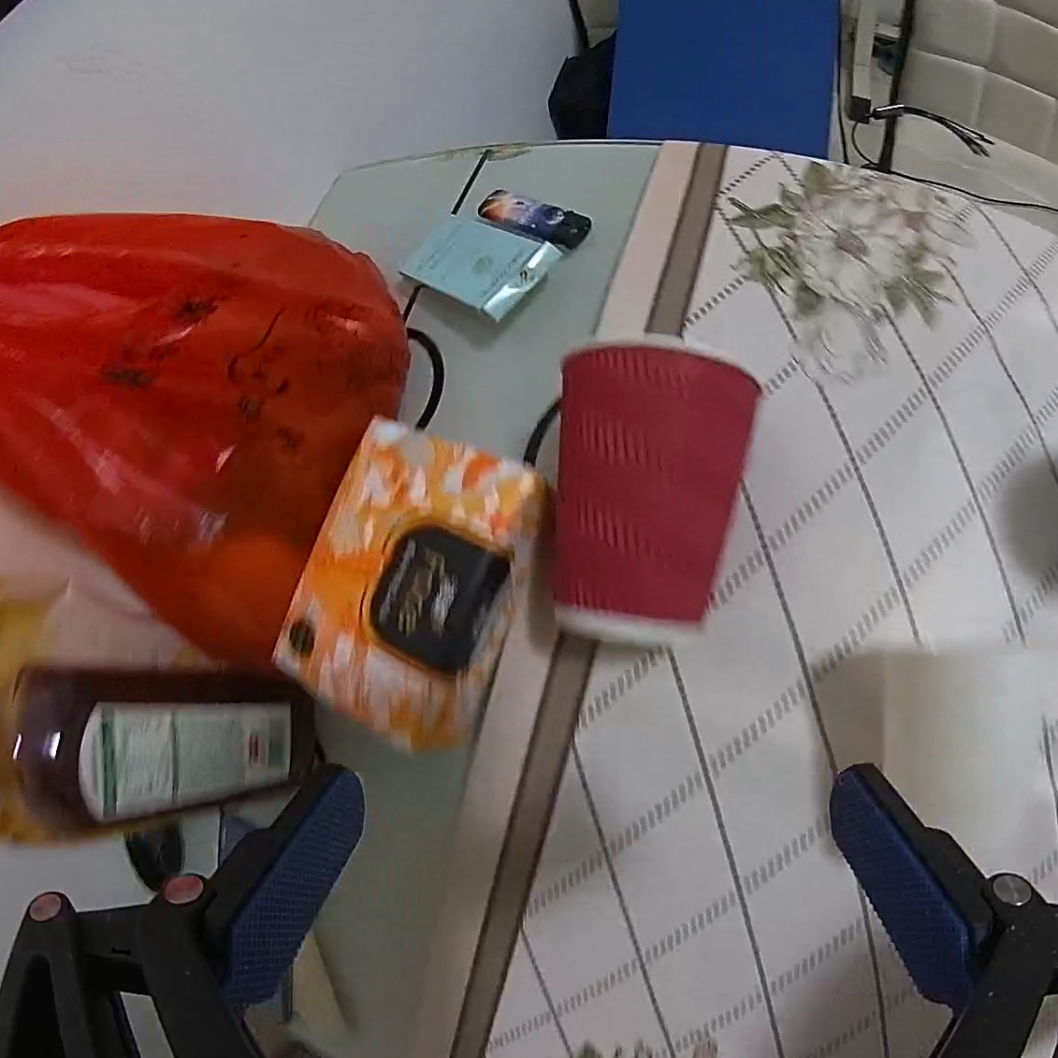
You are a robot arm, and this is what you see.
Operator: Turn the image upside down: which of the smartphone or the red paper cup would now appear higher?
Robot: The red paper cup
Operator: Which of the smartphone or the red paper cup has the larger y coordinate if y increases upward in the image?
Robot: The smartphone
